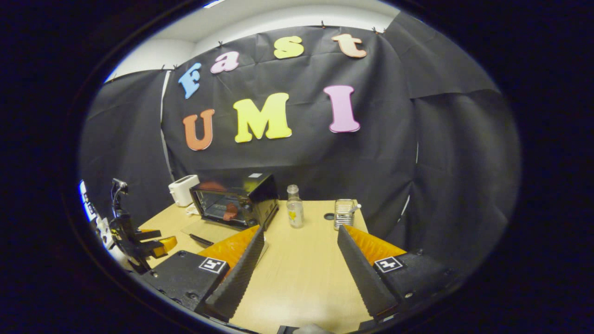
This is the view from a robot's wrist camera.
How far is the spot at pixel x=200, y=112 from me, looking through this camera?
Answer: 82.9 cm.
Where along the depth axis is the spot at pixel x=288, y=183, counting from the camera?
Answer: 87.2 cm.
Which is the far one, the spot at pixel x=253, y=117 or the spot at pixel x=388, y=122?
Answer: The spot at pixel x=253, y=117.
From the camera, how far is the spot at pixel x=322, y=165?
Answer: 80.5 cm.
